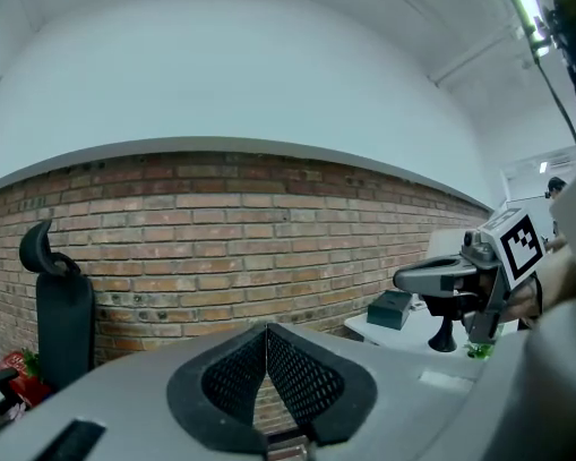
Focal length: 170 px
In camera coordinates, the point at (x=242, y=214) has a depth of 62.1 cm.
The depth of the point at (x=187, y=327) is 50.8 cm.
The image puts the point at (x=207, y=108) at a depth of 46.0 cm.
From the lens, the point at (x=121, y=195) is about 46.1 cm away.
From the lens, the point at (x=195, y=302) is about 53.0 cm away.
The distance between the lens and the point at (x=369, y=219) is 84.4 cm.
